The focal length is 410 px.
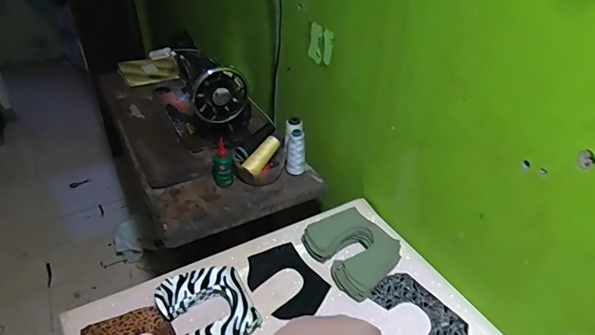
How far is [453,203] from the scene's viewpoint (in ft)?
2.22

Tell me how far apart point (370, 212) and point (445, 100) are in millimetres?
304

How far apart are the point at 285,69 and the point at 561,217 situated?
28.27 inches

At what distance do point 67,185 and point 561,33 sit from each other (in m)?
2.07

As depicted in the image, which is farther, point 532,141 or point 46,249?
point 46,249

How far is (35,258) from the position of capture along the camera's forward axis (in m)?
1.57

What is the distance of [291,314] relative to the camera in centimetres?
67.8

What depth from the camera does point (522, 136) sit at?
54.5 cm

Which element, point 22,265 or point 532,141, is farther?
point 22,265

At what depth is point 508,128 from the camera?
559mm

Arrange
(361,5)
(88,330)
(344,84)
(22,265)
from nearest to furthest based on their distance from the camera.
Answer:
(88,330), (361,5), (344,84), (22,265)

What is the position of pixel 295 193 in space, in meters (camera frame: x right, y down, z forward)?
(-0.004, 0.058, 0.922)

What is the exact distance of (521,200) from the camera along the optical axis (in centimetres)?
56.8

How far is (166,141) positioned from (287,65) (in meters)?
0.37

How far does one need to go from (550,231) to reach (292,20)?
685 millimetres

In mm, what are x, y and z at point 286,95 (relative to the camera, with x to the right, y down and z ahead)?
(-31, -195, 1093)

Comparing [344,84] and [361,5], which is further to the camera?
[344,84]

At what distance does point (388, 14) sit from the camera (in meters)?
0.69

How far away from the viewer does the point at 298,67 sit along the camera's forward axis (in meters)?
1.03

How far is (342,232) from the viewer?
780mm

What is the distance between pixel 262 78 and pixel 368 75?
51.1 cm

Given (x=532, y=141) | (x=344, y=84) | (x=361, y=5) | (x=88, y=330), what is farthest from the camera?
(x=344, y=84)

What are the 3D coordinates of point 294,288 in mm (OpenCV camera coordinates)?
(-6, 216, 723)
